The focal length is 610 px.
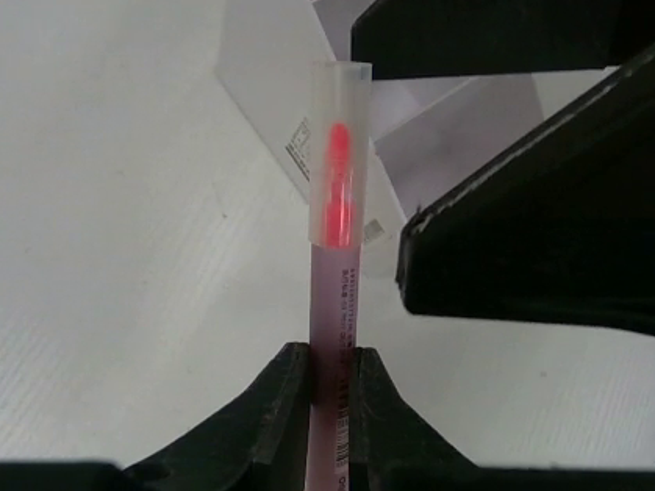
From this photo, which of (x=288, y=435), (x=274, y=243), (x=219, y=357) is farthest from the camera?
(x=274, y=243)

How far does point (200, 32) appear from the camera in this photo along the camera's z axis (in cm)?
33.2

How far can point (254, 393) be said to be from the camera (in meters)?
0.108

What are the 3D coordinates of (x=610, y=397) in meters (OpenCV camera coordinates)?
(0.165, 0.089, 0.344)

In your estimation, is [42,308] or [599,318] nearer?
[599,318]

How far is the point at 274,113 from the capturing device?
0.294 meters

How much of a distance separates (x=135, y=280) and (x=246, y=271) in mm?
52

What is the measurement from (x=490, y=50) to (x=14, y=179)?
229 millimetres

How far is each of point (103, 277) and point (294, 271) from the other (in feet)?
0.298

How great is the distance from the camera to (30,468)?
3.4cm

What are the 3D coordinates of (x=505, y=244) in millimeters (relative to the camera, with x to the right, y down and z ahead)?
(21, 0, 73)

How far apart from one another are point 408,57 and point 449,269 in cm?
8.9

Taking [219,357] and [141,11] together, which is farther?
[141,11]

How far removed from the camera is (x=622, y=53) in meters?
0.152

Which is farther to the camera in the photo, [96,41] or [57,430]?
[96,41]

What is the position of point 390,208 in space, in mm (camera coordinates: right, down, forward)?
(26, -15, 252)

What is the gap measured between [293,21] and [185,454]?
0.189 metres

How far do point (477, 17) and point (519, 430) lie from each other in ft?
0.805

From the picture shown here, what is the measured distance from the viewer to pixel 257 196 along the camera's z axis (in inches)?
12.47

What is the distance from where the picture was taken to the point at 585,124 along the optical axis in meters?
0.068

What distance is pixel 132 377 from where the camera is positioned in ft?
0.911

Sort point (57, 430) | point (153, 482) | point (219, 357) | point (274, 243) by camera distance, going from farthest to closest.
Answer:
point (274, 243) → point (219, 357) → point (57, 430) → point (153, 482)

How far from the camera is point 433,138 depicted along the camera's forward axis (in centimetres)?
34.5
